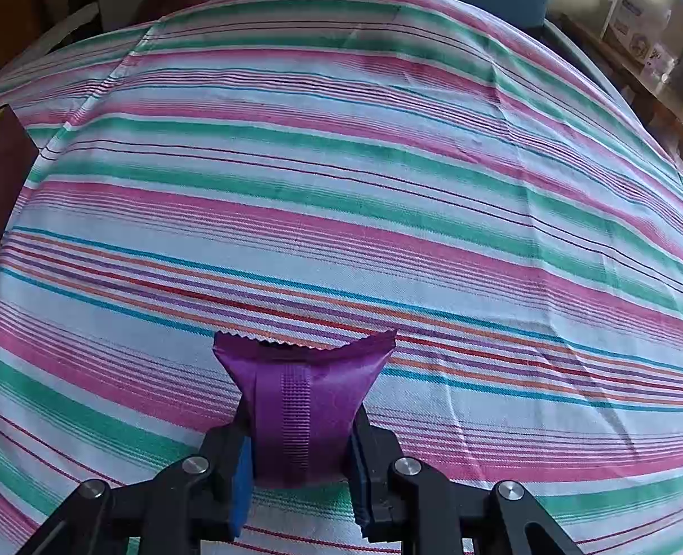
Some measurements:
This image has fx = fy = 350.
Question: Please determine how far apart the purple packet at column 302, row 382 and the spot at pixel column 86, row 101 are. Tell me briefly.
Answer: Looks like 31.4 cm.

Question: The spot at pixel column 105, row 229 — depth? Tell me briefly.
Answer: Estimated at 15.2 cm.

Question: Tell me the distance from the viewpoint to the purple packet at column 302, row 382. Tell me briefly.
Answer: Close to 9.2 cm.

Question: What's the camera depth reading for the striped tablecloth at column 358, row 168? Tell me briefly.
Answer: 19.1 cm, roughly.

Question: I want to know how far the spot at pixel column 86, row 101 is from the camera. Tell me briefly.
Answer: Roughly 21.9 cm from the viewpoint.

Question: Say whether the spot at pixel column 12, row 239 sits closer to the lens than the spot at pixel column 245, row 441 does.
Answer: No

